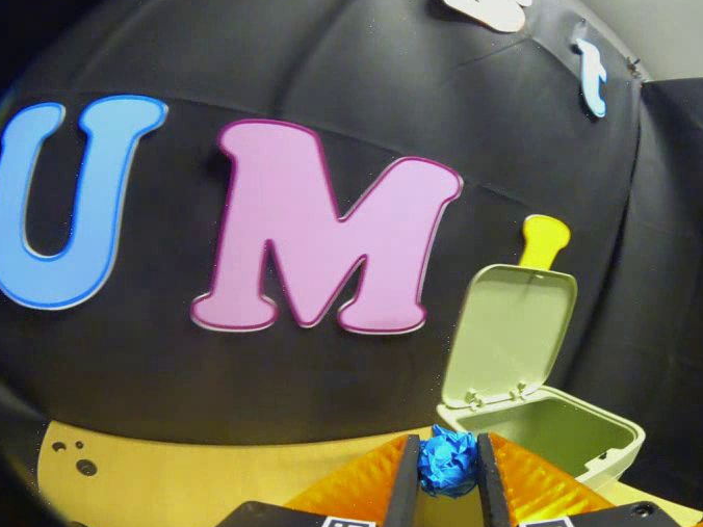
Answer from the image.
Estimate how far from the lens the garbage bin near (550, 430) is. -> Roughly 0.348 m.
Estimate how far from the lens the point at (433, 101) is. -> Roughly 0.456 m.
Estimate how far from the lens the point at (309, 508) is. -> Roughly 0.074 m.
Estimate how far from the lens the crumpled paper near (448, 463) is. -> Roughly 0.110 m.
Estimate how far from the lens the point at (364, 514) is. -> Roughly 0.071 m.
Estimate how far from the lens the point at (667, 139) is. -> Roughly 0.615 m.
Which is nearer to the camera, would you say: the point at (592, 262) or the point at (555, 449)? -> The point at (555, 449).
What depth would a depth sensor at the camera report for the point at (365, 181)? -> Roughly 0.448 m.
